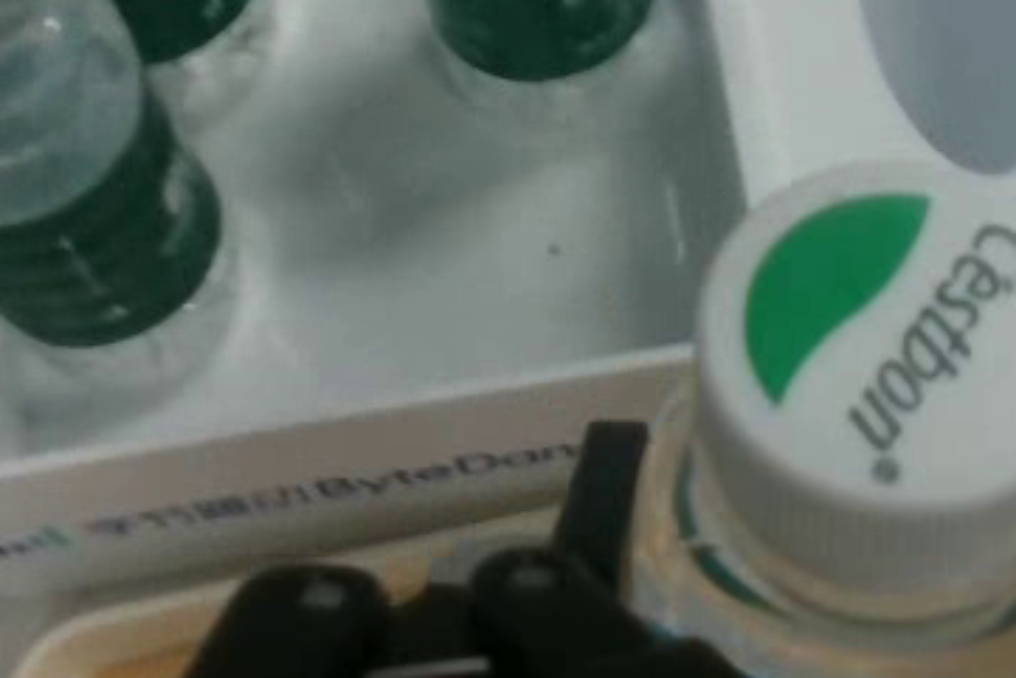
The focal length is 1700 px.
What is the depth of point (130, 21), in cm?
42.9
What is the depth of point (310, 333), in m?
0.440
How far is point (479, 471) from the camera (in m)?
0.385
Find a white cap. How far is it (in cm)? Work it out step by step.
Position in the image: (896, 361)
Edge pixels: (902, 161), (902, 623)
Size in pixels = 623 − 161 = 462 px
Real size ≈ 3.9 cm
Depth = focal length × real size / size in pixels = 1700 × 3.9 / 462 = 14.4 cm
